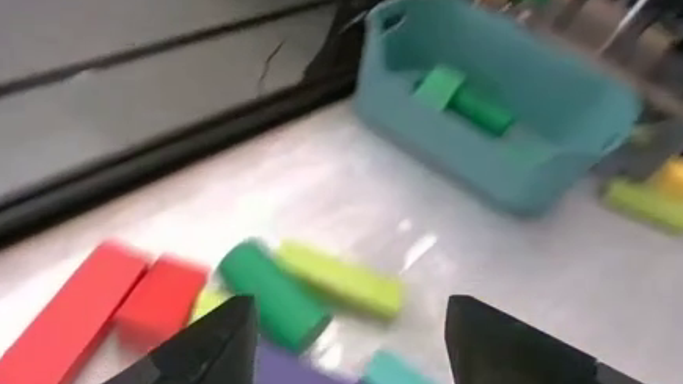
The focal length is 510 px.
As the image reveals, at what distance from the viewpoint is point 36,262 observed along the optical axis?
0.826ft

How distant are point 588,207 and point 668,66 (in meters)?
0.227

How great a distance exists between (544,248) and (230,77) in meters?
1.746

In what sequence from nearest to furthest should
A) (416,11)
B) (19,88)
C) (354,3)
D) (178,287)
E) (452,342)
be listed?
(452,342), (178,287), (416,11), (19,88), (354,3)

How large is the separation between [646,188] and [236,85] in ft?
5.426

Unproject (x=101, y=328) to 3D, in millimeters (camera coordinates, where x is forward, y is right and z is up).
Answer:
(221, -112, -63)

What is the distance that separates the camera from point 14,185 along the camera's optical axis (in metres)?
1.295

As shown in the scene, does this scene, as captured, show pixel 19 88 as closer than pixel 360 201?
No

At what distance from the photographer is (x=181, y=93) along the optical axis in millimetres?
1801

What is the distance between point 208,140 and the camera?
347 mm

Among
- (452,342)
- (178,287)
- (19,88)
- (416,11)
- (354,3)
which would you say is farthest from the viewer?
(354,3)

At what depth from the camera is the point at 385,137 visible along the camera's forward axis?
0.432 meters

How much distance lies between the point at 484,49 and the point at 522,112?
0.066 metres

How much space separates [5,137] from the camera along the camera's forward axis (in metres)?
1.401

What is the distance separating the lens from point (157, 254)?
28.1cm

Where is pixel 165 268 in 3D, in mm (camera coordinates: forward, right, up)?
(257, -93, -40)

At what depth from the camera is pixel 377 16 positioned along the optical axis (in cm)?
41.5

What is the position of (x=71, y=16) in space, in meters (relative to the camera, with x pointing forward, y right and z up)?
(1.945, -1.061, 0.691)

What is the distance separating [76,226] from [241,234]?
0.315 feet

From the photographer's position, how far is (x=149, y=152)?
1.043 feet

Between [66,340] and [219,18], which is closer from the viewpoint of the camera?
[66,340]

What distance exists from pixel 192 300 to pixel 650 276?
34.5 centimetres

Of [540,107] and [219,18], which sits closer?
[540,107]
